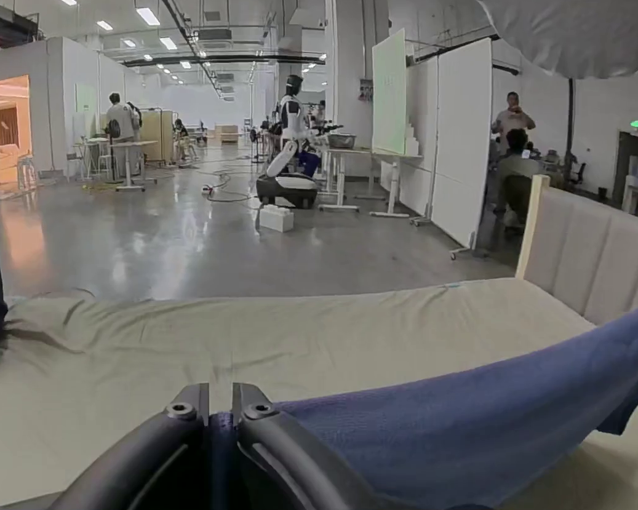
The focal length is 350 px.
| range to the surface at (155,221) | 10.9 feet |
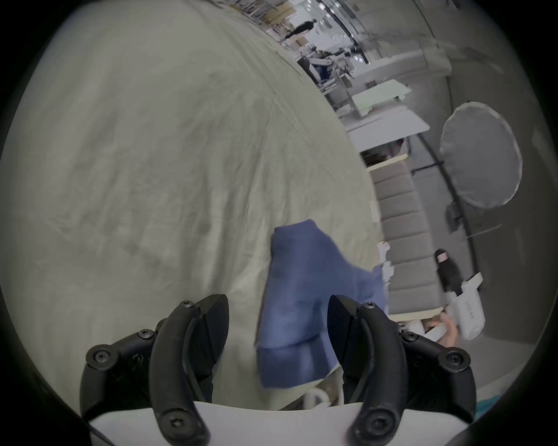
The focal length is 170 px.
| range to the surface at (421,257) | 2.5 feet |
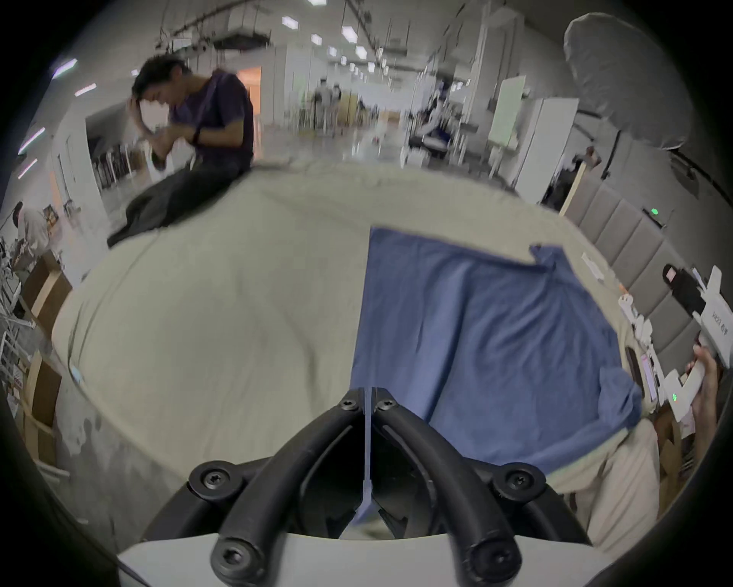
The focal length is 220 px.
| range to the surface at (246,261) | 1.1 feet |
